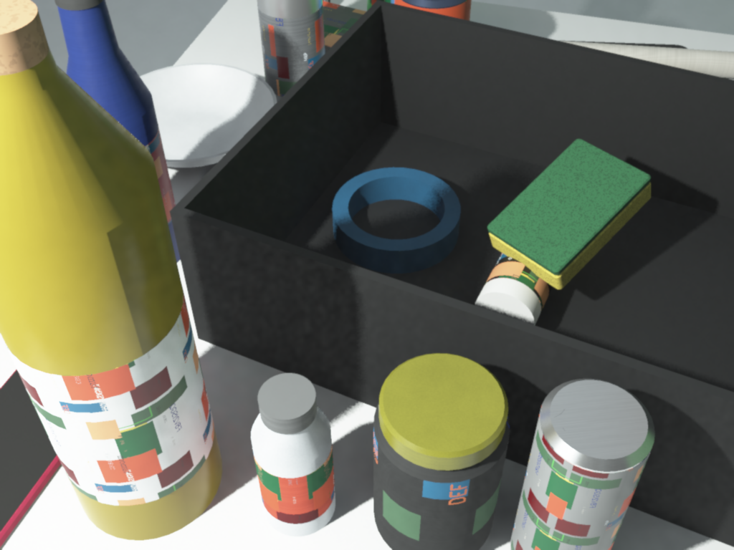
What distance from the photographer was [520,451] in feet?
1.74

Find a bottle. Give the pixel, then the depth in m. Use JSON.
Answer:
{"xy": [293, 456], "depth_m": 0.449}

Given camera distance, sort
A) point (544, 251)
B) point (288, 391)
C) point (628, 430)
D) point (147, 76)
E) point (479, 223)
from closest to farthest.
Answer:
point (628, 430) < point (288, 391) < point (544, 251) < point (479, 223) < point (147, 76)

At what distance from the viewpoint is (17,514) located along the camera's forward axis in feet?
1.67

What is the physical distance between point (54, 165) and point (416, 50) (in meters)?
0.45

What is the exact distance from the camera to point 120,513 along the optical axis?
0.48m

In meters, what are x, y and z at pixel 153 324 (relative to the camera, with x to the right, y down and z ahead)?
(-0.099, 0.023, 0.397)

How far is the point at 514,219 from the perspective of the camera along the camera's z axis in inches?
23.57

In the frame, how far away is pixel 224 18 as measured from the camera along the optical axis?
3.085 ft

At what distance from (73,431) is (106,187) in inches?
5.71

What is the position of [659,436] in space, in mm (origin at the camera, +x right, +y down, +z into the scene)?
(158, 87, 464)

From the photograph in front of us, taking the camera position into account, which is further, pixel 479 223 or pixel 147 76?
pixel 147 76

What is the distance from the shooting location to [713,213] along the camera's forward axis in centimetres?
70.1

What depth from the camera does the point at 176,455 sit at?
0.46 m

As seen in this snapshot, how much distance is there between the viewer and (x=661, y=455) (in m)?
0.47

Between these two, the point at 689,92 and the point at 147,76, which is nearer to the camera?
the point at 689,92

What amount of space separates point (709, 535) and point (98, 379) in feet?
1.17

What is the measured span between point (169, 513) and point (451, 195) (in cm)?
33.1
